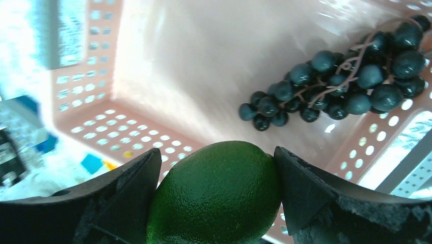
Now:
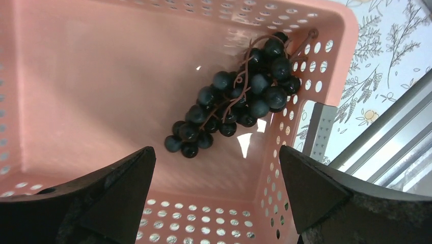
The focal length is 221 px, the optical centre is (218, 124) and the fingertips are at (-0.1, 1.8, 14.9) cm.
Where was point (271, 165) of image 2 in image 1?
[343, 165]
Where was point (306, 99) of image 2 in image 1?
[424, 109]
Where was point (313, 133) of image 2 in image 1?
[416, 162]
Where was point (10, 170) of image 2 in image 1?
[104, 96]
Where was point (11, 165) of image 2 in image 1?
[105, 92]
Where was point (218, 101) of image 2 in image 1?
[309, 83]
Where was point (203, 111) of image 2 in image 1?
[291, 90]
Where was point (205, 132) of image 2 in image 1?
[283, 110]
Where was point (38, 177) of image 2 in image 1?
[122, 108]
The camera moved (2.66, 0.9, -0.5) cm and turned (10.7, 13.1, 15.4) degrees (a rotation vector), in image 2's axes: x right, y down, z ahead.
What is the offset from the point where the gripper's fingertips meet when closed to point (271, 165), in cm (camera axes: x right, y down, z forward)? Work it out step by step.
In image 1: (343, 165)
Lens distortion: small
Without the rotation = (343, 165) rotated by (-10.7, -13.1, -15.4) degrees = (298, 176)
Parallax in x = 298 − 271 = 27 px
Pixels from centre = 298 − 218 = 80 px
Depth = (focal length × move right − pixels from centre × move ahead) ÷ parallax = (221 × 2.66 − 80 × (-0.5)) ÷ 27 = (587.86 − (-40)) ÷ 27 = 627.86 ÷ 27 = 23.3 cm
Right of the camera = (x − centre x) × depth ÷ focal length = (271 − 218) × 23.3 ÷ 221 = 5.6 cm
Down from the camera = (y − centre y) × depth ÷ focal length = (165 − 124) × 23.3 ÷ 221 = 4.3 cm
From the fingertips = (right, down, depth) − fingertips = (5.6, 4.3, 23.3) − (-0.1, 1.8, 14.9) = (5.7, 2.5, 8.4) cm
Between the fingers? no
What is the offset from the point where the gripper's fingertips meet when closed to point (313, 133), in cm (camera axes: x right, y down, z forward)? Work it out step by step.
In image 1: (416, 162)
Lens distortion: small
Without the rotation = (416, 162) rotated by (-10.7, -13.1, -15.4) degrees = (351, 155)
Parallax in x = 351 − 313 = 38 px
Pixels from centre = 351 − 218 = 133 px
Depth = (focal length × move right − pixels from centre × move ahead) ÷ parallax = (221 × 2.66 − 133 × (-0.5)) ÷ 38 = (587.86 − (-66.5)) ÷ 38 = 654.36 ÷ 38 = 17.2 cm
Right of the camera = (x − centre x) × depth ÷ focal length = (313 − 218) × 17.2 ÷ 221 = 7.4 cm
Down from the camera = (y − centre y) × depth ÷ focal length = (133 − 124) × 17.2 ÷ 221 = 0.7 cm
From the fingertips = (right, down, depth) − fingertips = (7.4, 0.7, 17.2) − (-0.1, 1.8, 14.9) = (7.5, -1.1, 2.3) cm
Between the fingers? no
